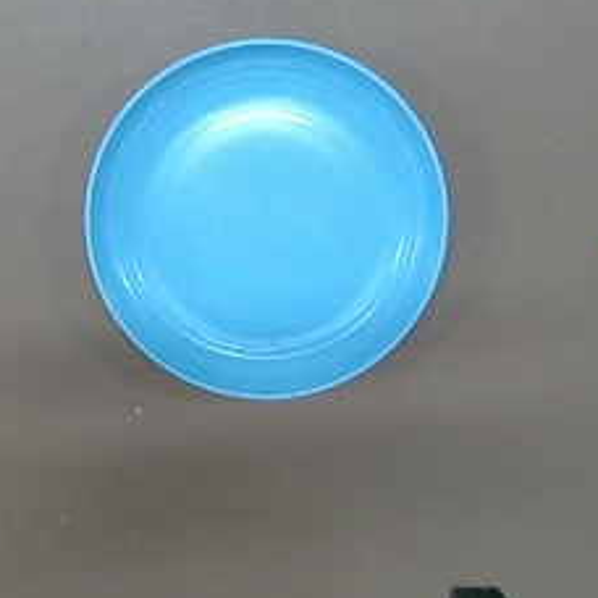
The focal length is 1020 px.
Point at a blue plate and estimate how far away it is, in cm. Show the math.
Location: (268, 187)
Opposite edges: (85, 219), (447, 219)
Size in the image = 447 − 85 = 362 px
Real size ≈ 19.7 cm
Distance from the camera = focal length × real size ÷ size in the image = 1020 × 19.7 ÷ 362 = 55.5 cm
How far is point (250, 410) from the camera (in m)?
0.590
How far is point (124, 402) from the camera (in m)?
0.589
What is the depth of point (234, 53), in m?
0.547
